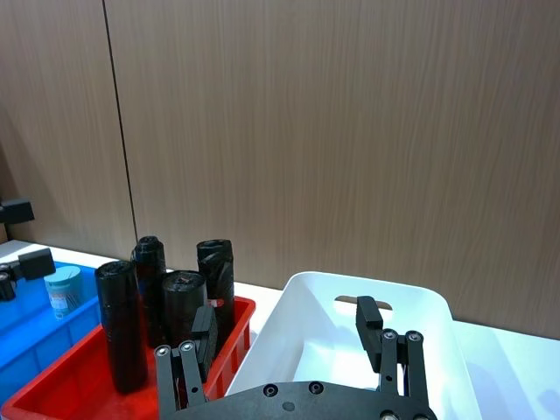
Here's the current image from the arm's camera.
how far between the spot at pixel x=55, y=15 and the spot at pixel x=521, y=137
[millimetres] About 800 mm.
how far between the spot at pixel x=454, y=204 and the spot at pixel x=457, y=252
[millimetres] About 78 mm.
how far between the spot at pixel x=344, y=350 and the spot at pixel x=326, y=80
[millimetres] About 395 mm.
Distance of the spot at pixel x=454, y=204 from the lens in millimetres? About 510 mm.
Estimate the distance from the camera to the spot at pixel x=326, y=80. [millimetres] About 517 mm.
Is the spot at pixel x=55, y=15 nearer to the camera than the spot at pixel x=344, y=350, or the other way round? The spot at pixel x=344, y=350.
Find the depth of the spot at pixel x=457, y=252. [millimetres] About 530 mm.
